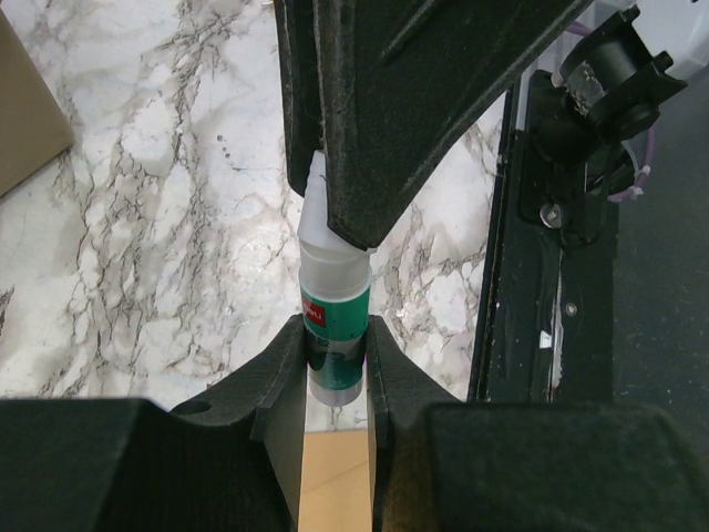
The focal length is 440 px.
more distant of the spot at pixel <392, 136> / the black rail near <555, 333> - The black rail near <555, 333>
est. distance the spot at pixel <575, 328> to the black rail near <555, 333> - 0.022 meters
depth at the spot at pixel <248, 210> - 0.389 meters
